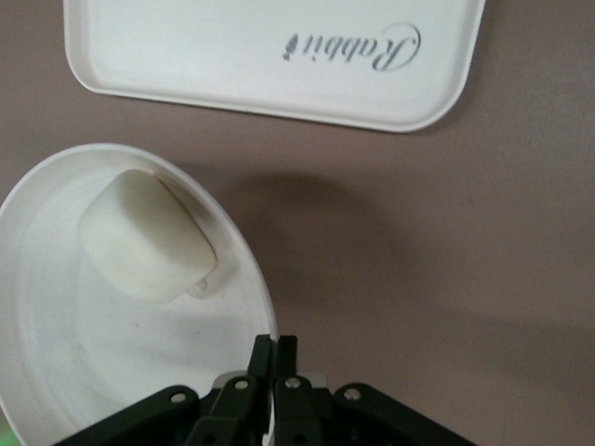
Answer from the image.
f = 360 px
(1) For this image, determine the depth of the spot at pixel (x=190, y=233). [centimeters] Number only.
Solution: 17.9
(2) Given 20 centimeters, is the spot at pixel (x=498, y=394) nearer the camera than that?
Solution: nope
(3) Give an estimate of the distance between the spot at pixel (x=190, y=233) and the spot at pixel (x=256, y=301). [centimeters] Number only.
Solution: 4.7
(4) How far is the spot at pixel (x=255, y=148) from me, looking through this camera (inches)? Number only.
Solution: 10.3
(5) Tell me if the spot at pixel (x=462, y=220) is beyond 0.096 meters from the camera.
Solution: yep
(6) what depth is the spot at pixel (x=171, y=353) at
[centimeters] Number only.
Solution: 21.0
